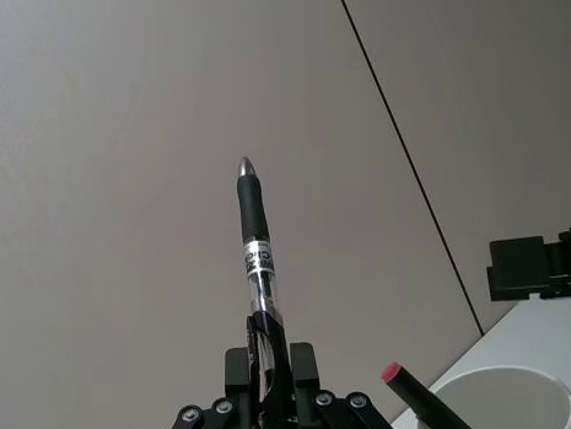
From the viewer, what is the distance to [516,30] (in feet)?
2.160

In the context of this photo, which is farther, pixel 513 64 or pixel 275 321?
pixel 513 64

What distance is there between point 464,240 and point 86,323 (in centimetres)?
42.0

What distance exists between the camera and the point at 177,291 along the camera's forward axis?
0.389m

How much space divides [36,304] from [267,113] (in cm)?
25.2

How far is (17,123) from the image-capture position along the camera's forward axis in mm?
337

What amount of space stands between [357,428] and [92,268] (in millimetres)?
267

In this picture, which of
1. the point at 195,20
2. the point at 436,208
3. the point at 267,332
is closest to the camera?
the point at 267,332

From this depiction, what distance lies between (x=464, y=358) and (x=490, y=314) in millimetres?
70

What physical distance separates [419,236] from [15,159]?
39.9 cm

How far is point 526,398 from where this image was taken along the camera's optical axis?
31.8cm

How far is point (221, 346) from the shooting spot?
1.327ft

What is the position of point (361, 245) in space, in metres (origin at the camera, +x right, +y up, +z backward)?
(0.075, -0.030, -0.492)

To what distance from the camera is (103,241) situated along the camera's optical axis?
14.25 inches

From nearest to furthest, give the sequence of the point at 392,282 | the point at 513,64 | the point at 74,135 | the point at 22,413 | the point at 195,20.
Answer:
1. the point at 22,413
2. the point at 74,135
3. the point at 195,20
4. the point at 392,282
5. the point at 513,64

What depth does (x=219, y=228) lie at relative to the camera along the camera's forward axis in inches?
16.25

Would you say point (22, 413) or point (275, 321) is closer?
point (275, 321)

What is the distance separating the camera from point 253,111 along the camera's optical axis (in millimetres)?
440

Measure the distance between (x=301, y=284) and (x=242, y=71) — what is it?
20.2cm

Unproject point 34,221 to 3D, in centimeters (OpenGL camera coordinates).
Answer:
(-18.2, -0.5, -33.8)

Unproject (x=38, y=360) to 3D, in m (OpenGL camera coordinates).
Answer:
(-0.174, -0.103, -0.331)

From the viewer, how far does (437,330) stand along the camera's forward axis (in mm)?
536

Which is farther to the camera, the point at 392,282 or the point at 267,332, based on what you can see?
the point at 392,282
